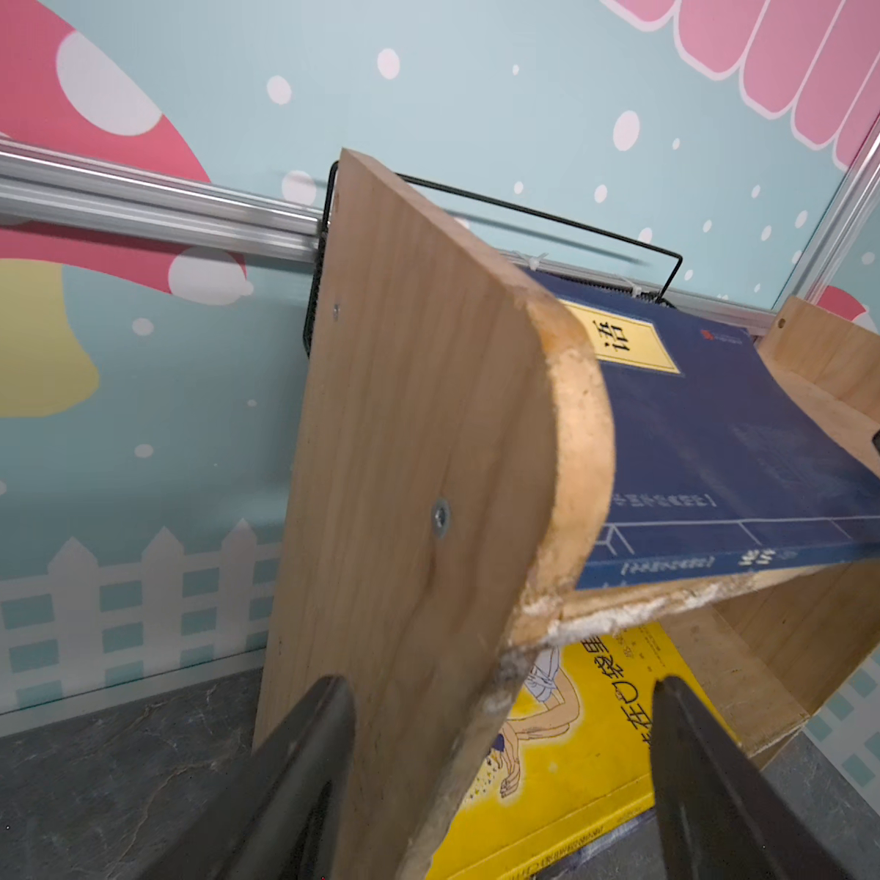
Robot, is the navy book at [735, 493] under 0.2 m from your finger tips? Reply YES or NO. YES
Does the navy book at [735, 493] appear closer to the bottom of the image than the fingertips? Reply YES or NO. NO
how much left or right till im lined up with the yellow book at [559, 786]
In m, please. Right 0.031 m
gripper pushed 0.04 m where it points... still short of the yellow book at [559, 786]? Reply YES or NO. YES
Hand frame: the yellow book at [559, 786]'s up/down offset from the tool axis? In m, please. Down 0.164 m
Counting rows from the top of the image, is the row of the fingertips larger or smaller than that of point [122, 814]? Smaller
